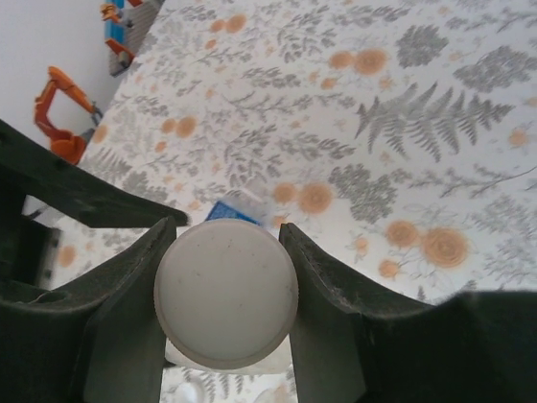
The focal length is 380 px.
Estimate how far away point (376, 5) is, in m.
0.515
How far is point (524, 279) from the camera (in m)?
0.328
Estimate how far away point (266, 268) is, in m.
0.105
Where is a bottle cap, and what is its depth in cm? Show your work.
Position in the image: (225, 298)
Endpoints: (216, 371), (235, 219)
Size in the image = sqrt((235 - 216)^2 + (371 - 219)^2) = 153 px
Real size: about 4.2 cm
Distance = focal length * real size / size in the image = 380 * 4.2 / 153 = 10.4 cm
